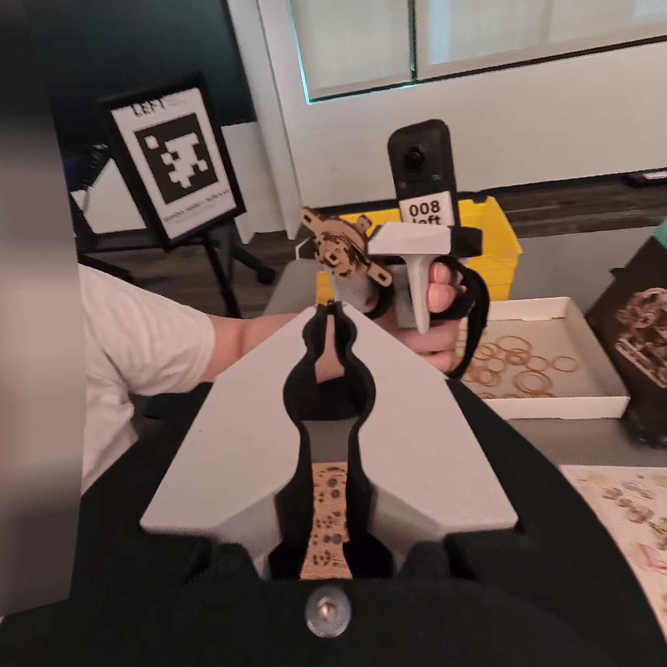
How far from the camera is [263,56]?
94.72 inches

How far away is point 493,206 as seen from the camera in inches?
25.34

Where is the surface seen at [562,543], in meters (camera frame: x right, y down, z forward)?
(0.036, 0.033, 0.061)

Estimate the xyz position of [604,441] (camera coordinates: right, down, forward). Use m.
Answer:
(0.277, 0.110, 0.395)

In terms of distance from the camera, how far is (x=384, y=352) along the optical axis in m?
0.105

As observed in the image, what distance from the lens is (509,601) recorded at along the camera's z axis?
50 mm

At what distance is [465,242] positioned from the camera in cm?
22.3

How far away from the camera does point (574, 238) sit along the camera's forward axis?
714 millimetres

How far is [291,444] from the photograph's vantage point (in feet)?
0.258

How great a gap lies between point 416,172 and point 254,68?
2531 millimetres

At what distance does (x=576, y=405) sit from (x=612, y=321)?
0.410 feet

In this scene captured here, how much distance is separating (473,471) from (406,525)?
17mm

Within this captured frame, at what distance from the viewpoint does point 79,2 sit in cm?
121.6

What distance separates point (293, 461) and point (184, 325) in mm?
407

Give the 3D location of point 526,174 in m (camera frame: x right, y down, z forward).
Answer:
(1.324, -1.090, 2.691)

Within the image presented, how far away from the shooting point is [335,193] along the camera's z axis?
295.1 centimetres
